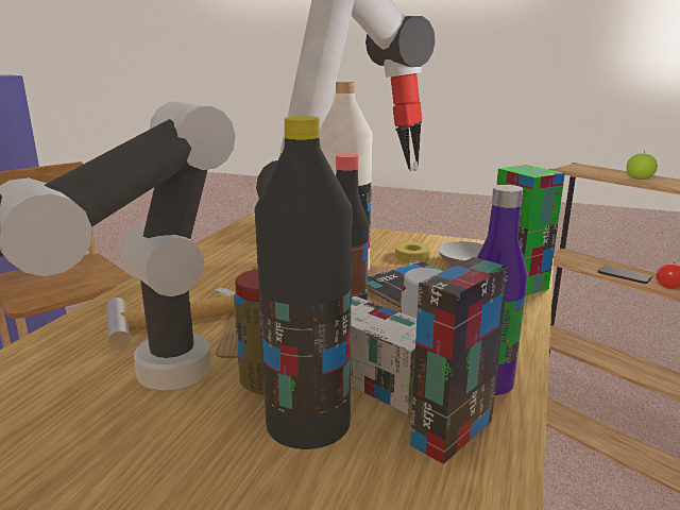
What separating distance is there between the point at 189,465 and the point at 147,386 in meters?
0.146

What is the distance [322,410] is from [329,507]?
89 millimetres

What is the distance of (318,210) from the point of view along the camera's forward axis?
1.574ft

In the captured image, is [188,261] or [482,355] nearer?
[482,355]

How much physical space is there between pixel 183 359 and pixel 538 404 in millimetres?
398

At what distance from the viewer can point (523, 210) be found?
0.853 meters

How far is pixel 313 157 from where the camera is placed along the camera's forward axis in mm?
487

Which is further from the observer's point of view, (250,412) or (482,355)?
(250,412)

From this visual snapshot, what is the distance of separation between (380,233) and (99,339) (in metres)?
0.611

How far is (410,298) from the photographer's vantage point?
27.48 inches

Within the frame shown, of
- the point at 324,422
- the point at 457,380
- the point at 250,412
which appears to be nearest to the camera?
the point at 457,380

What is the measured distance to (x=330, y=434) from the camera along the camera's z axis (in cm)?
56.0

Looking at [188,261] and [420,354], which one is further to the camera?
[188,261]

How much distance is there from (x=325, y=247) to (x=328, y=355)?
0.350 ft

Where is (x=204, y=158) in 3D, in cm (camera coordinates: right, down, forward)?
(-14.2, -10.1, 59.8)

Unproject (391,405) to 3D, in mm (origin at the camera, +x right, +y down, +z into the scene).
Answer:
(56, 162, 617)

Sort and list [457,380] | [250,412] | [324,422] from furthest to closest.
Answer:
1. [250,412]
2. [324,422]
3. [457,380]

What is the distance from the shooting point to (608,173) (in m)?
1.762

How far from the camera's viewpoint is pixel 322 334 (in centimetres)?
51.7

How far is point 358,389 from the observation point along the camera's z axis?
0.646m

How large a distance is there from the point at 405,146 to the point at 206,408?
835mm

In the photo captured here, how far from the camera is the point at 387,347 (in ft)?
1.963

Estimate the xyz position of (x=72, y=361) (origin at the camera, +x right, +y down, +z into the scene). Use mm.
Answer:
(-332, 133, 710)
